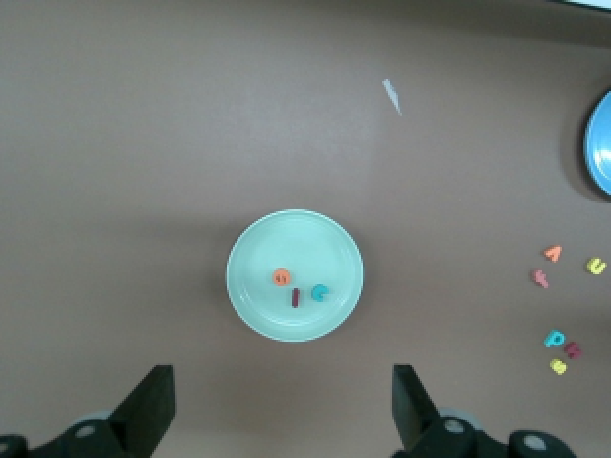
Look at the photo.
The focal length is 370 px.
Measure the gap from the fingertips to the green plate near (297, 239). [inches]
15.2
